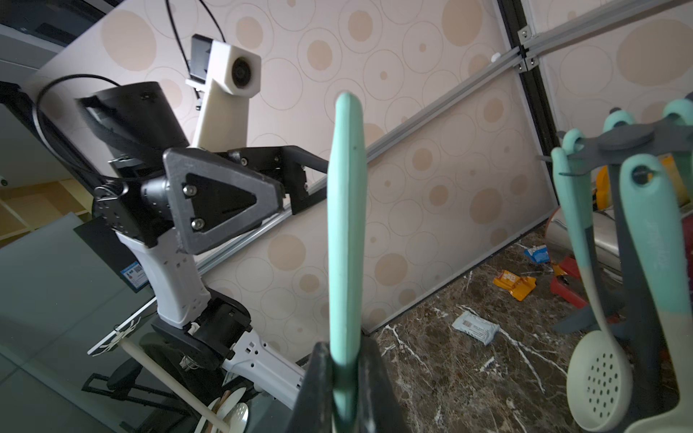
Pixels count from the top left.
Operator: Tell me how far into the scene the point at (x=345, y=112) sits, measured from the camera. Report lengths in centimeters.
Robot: approximately 7.2 centimeters
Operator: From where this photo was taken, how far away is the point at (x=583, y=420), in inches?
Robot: approximately 11.0 inches
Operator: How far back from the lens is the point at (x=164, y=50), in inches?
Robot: approximately 20.6 inches
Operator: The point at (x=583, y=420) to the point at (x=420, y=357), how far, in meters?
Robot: approximately 0.323 meters
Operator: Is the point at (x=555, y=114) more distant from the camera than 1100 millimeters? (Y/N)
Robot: N
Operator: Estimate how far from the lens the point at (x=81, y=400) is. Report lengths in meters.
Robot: approximately 1.999 meters
